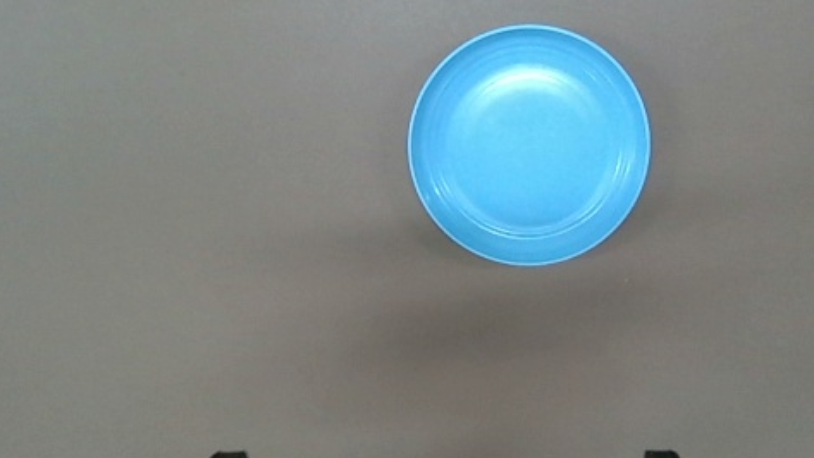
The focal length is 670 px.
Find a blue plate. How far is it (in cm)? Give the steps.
Location: (529, 128)
Opposite edges: (408, 144), (649, 144)
Size in pixels = 649 − 408 = 241 px
Actual size ≈ 19.7 cm
Depth = focal length × actual size ÷ size in pixels = 670 × 19.7 ÷ 241 = 54.8 cm
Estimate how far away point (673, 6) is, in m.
0.543
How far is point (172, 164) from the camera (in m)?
0.576
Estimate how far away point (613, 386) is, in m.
0.614
